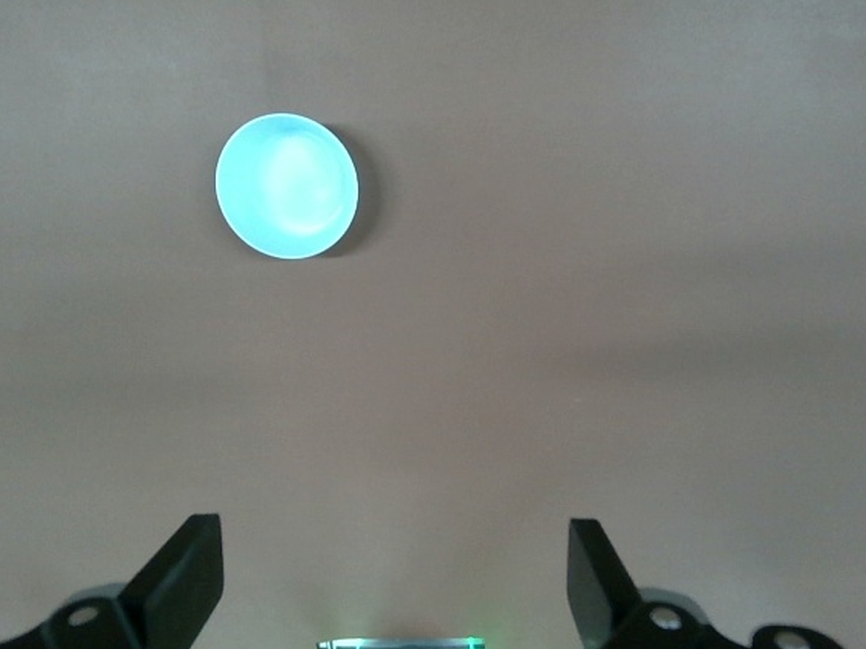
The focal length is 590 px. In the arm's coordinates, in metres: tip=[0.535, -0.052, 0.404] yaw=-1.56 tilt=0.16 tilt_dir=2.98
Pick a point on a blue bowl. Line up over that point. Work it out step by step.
Blue bowl: at (285, 172)
Going straight down, the gripper lands at: (436, 260)
Gap right in the image ≈ -0.134 m
Gap up in the image ≈ 0.081 m
Image right, in the arm's axes = (cos(yaw), sin(yaw)) = (cos(-1.56), sin(-1.56)) = (0.011, -1.000)
Image up, in the arm's axes = (-sin(yaw), cos(yaw)) = (1.000, 0.011)
Move = gap right · image right + gap up · image up = -0.134 · (0.011, -1.000) + 0.081 · (1.000, 0.011) = (0.080, 0.135) m
Target = tip + move = (0.535, -0.052) + (0.080, 0.135) = (0.615, 0.083) m
Distance to move = √(0.080² + 0.135²) = 0.157 m
Already lined up (within 0.02 m)? 0.157 ≥ 0.02, so no
